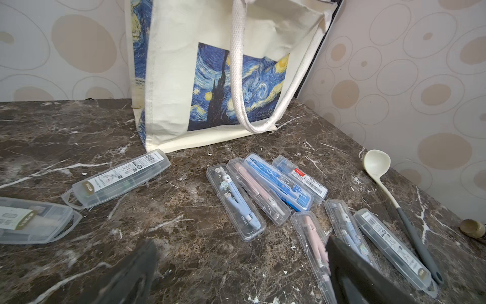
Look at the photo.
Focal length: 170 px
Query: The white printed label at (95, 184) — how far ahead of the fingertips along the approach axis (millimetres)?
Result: About 131 millimetres along the axis.
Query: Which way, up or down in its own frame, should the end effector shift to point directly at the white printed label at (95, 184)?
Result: Move down.
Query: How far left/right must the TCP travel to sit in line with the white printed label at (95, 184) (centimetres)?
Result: That's 20 centimetres to the left.
